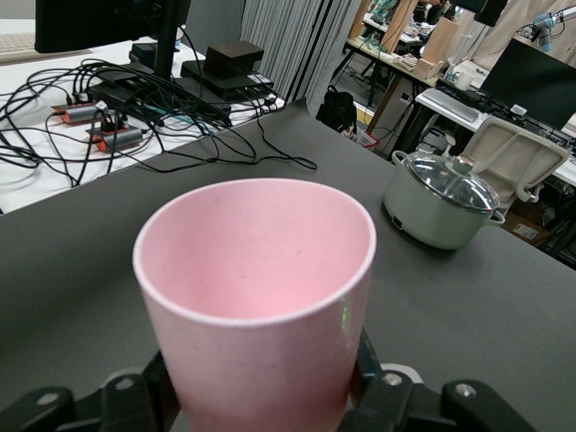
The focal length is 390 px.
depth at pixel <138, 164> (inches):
31
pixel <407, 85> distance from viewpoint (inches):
106
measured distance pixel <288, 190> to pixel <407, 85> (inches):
112
